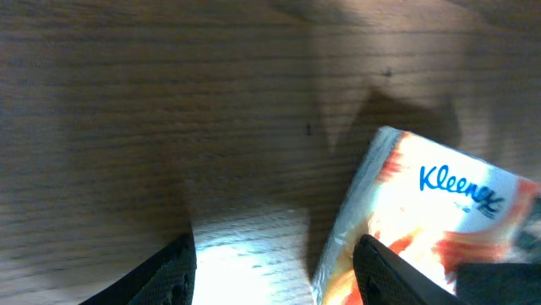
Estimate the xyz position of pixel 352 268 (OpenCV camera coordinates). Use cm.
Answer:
(2.9, 4.2, 9.9)

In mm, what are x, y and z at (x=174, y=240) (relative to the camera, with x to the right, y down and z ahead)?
(-32, 28, 89)

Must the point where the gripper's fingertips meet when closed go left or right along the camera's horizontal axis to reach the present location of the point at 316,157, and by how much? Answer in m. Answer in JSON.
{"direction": "right", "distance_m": 0.018}

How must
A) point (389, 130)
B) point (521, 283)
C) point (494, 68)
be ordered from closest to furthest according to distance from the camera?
point (521, 283) → point (389, 130) → point (494, 68)

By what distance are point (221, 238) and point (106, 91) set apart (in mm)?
62

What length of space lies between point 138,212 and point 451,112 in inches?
5.22

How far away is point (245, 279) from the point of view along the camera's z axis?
4.20 inches

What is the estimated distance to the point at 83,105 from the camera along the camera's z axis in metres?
0.080

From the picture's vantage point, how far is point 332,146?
106mm

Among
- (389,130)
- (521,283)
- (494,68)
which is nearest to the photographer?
(521,283)

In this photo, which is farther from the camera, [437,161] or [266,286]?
[266,286]

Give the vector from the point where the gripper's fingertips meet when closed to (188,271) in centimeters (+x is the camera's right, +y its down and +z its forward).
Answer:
(-2.8, 0.7, -0.2)

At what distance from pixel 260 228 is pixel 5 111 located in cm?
8.5

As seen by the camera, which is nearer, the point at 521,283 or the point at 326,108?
the point at 521,283

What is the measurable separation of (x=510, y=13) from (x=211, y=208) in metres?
0.151

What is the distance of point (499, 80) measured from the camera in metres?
0.125

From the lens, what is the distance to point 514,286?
0.074m

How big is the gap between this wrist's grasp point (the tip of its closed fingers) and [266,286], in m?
0.025

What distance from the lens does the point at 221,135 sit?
9.3 cm

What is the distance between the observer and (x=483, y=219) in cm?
8.9

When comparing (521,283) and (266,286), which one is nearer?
(521,283)

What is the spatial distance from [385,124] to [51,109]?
0.114 m

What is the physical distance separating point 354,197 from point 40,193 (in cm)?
10.2

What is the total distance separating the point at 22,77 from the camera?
7.5cm

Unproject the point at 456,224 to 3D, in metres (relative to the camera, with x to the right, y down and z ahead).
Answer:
(0.060, 0.023, 0.089)

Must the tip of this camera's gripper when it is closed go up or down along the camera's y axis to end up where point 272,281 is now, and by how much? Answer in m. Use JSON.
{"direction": "down", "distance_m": 0.018}

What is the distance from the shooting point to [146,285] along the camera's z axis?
0.065 metres
